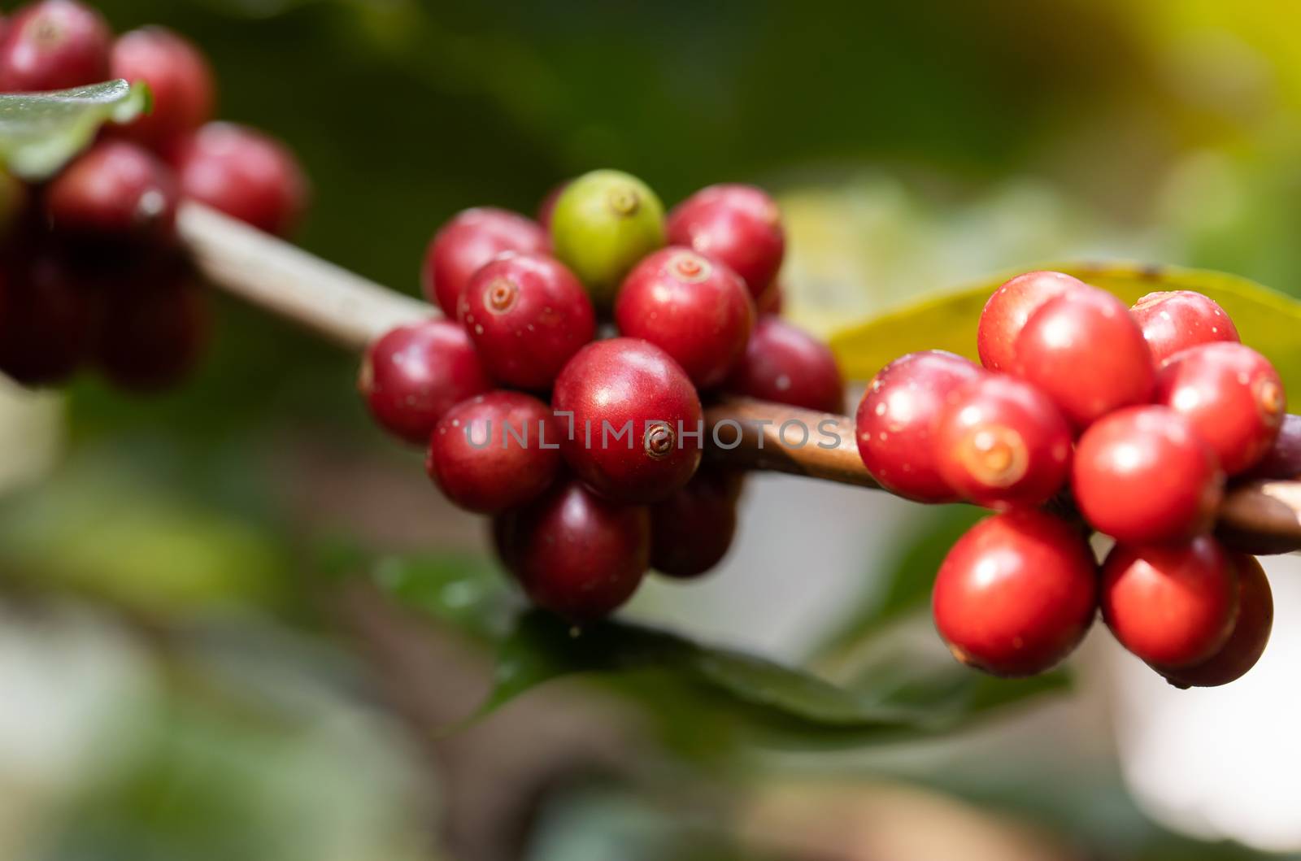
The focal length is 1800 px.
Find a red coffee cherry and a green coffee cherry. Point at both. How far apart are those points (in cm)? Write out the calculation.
Red coffee cherry: at (1016, 593), depth ≈ 14.5 cm
Green coffee cherry: at (605, 229), depth ≈ 17.5 cm
Gap across the image ≈ 4.7 cm
Depth gap = 17.5 - 14.5 = 3.0 cm
Straight-line distance = sqrt(gap across the image^2 + depth gap^2) = sqrt(4.7^2 + 3.0^2) = 5.6 cm
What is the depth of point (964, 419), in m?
0.143
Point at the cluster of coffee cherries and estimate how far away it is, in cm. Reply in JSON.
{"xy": [589, 393], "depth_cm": 16.0}
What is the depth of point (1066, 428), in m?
0.145
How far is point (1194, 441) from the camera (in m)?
0.140
